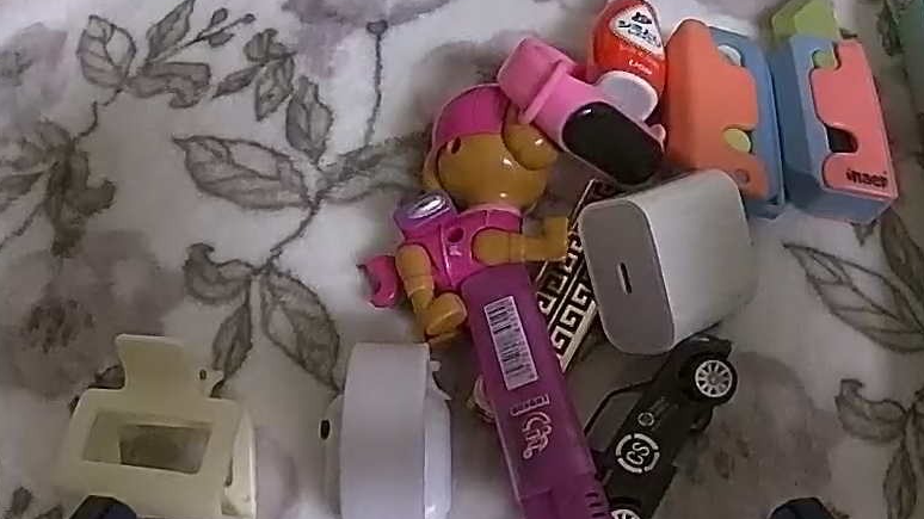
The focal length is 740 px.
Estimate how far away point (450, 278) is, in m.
0.20
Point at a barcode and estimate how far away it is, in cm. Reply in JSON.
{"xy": [511, 344], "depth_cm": 18.7}
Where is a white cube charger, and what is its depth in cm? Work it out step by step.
Pixel: (667, 269)
Edges: (652, 187), (691, 336)
Span in pixels = √((691 − 652)² + (336 − 187)²) = 154 px
Physical span ≈ 4.0 cm
Distance from the camera = focal length × physical span ÷ span in pixels = 740 × 4.0 ÷ 154 = 19.2 cm
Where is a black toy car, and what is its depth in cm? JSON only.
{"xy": [661, 430], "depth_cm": 17.5}
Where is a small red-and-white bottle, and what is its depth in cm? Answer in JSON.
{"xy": [632, 42], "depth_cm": 22.4}
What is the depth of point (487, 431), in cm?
20.7
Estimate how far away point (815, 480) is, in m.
0.20
